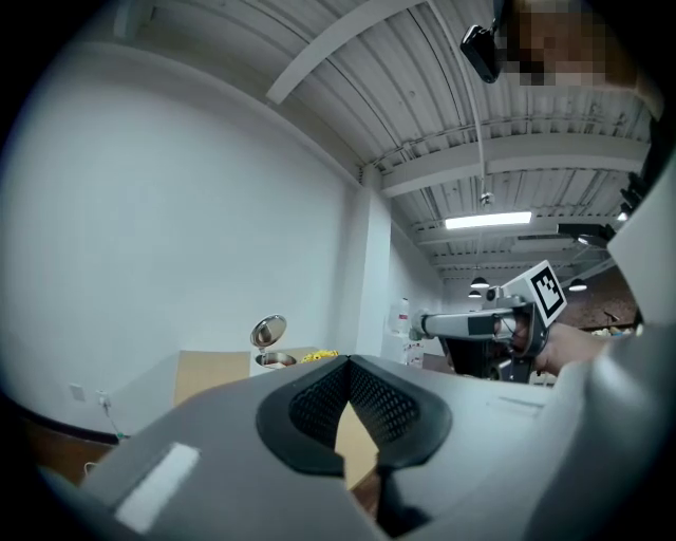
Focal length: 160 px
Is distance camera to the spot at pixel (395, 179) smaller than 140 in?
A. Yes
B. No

A

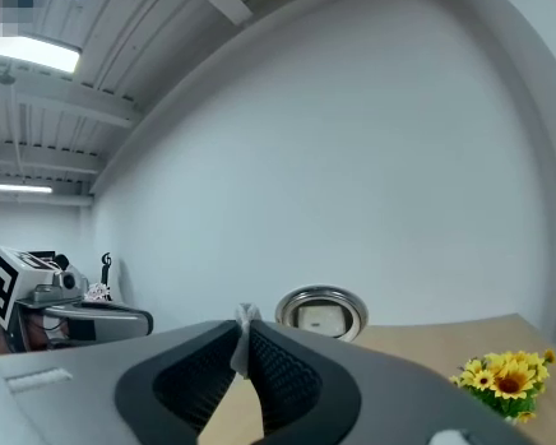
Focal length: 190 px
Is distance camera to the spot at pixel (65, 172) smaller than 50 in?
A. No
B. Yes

A

